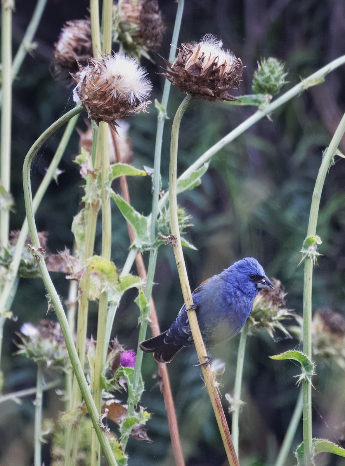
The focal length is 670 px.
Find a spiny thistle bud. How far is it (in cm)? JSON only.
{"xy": [205, 70], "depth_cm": 53.9}
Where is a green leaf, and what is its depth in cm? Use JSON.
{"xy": [134, 222], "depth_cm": 65.9}
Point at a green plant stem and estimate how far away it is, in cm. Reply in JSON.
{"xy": [239, 387], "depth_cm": 68.9}
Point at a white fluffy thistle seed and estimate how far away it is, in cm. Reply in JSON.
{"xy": [112, 88], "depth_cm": 52.4}
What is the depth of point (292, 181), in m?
0.83
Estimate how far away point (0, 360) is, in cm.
75.5
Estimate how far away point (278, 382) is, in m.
0.76
